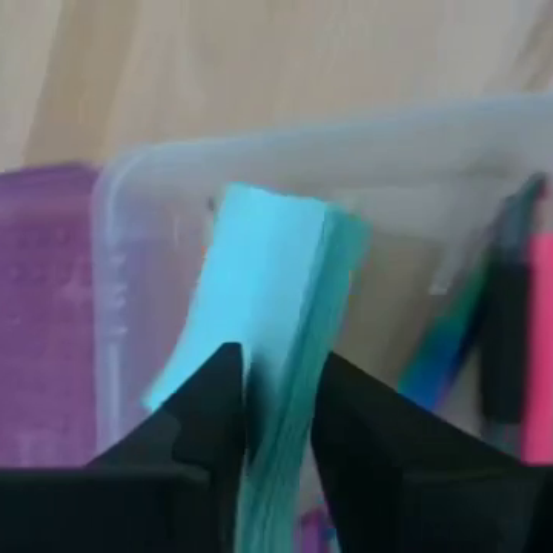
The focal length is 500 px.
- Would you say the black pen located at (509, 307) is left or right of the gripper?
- right
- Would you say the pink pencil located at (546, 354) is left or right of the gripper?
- right
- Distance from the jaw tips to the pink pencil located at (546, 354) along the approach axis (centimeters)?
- 1.6 centimetres
